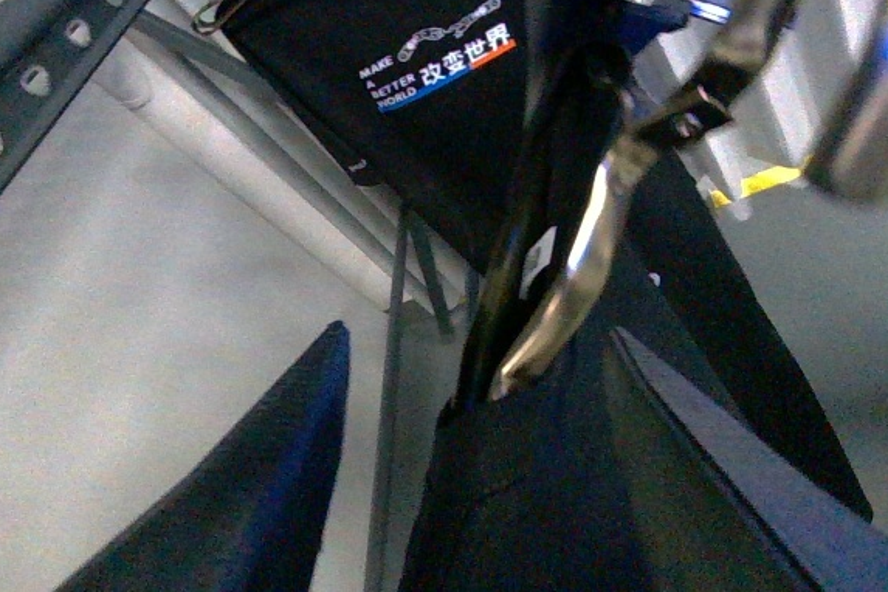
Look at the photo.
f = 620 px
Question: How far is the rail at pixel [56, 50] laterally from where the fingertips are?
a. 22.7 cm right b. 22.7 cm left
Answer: b

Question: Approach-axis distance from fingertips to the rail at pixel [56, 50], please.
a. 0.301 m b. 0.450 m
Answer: a

